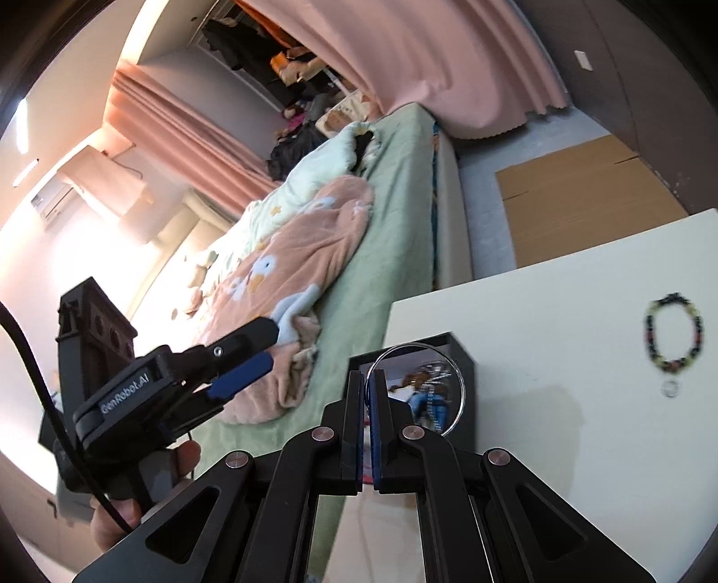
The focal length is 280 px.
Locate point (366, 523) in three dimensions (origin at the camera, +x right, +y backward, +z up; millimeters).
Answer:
(3, -202, -200)

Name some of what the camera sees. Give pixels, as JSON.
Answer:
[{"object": "dark beaded bracelet", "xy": [673, 332]}, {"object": "small silver ring", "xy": [670, 388]}, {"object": "thin silver bangle", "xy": [459, 376]}]

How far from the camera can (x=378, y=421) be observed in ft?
0.28

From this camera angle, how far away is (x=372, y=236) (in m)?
0.52

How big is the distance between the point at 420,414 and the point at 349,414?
0.13 metres

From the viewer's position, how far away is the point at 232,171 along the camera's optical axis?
5.698 feet

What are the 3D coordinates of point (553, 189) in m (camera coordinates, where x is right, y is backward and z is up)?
(0.718, -0.794, 0.454)

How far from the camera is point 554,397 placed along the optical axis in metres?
0.17

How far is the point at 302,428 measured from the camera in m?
0.34

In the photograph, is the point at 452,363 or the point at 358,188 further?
the point at 358,188

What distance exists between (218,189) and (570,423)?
2.43 m

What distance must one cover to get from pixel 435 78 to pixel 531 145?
588mm

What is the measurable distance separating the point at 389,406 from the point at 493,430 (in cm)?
14.8

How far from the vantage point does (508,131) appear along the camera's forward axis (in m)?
1.17

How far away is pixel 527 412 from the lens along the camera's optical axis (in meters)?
0.18

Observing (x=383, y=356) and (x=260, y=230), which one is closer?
(x=383, y=356)

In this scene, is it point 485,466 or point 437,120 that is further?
point 437,120

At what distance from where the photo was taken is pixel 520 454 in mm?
162
